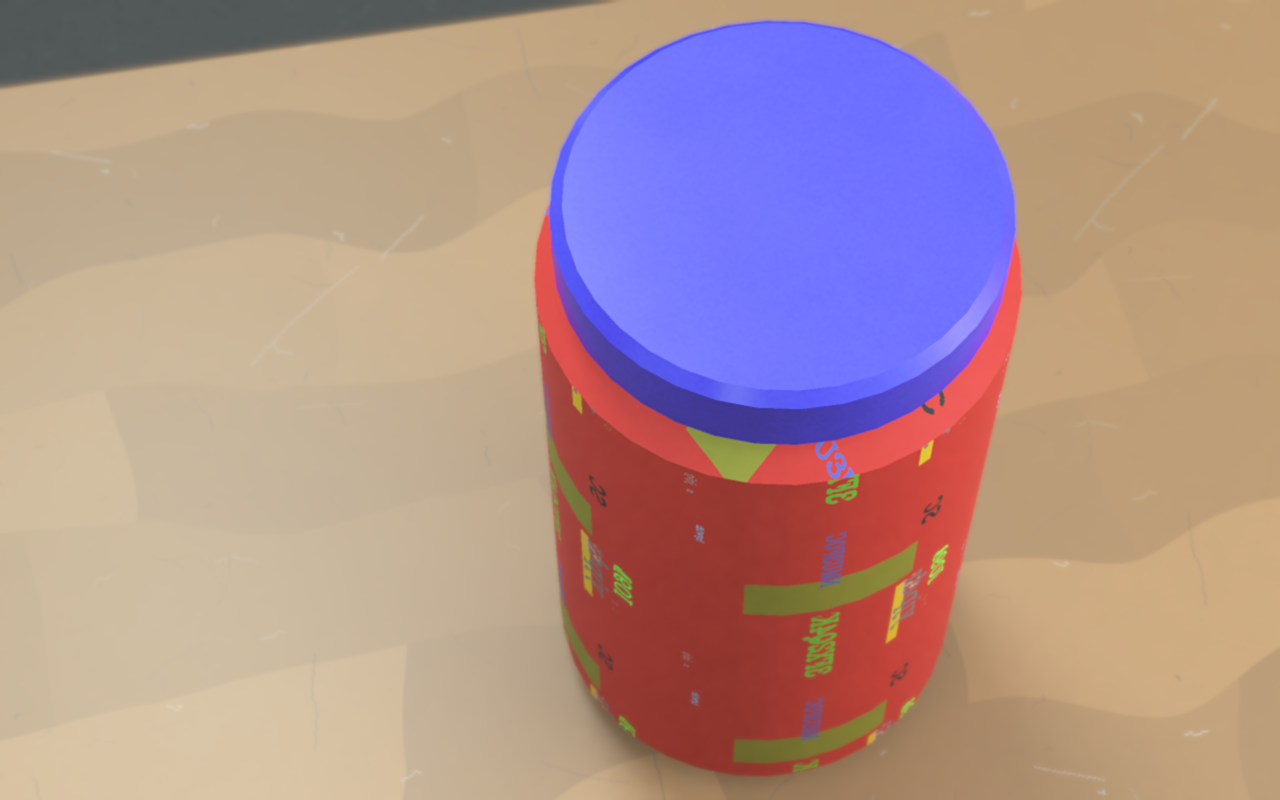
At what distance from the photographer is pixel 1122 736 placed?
505 millimetres

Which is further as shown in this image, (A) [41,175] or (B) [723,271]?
(A) [41,175]

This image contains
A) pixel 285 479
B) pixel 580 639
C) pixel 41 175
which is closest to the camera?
pixel 580 639

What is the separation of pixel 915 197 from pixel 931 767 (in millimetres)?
152

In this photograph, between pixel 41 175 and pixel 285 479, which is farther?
pixel 41 175

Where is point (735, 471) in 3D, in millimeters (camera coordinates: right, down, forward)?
(15, 11, 390)

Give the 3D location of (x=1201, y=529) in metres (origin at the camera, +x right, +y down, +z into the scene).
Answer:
(0.116, 0.027, 0.527)

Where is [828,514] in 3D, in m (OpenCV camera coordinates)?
(0.029, 0.018, 0.400)

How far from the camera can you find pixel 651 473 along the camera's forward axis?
0.399 meters

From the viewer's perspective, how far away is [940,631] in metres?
0.486

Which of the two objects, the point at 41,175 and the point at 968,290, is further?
the point at 41,175

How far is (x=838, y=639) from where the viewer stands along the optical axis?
444mm

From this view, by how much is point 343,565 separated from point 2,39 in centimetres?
128.2

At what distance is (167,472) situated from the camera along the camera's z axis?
21.10 inches

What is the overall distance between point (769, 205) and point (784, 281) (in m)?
0.014

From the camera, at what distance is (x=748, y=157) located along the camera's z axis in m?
0.395

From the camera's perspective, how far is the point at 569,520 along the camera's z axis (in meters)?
0.448

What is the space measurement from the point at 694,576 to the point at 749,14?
0.209m

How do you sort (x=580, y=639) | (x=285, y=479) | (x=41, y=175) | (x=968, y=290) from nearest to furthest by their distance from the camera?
(x=968, y=290)
(x=580, y=639)
(x=285, y=479)
(x=41, y=175)

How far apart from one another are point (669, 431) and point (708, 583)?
4.2 centimetres

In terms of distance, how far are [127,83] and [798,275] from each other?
25.2 cm

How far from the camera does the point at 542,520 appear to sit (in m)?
0.530

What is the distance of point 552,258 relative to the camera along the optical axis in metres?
0.401
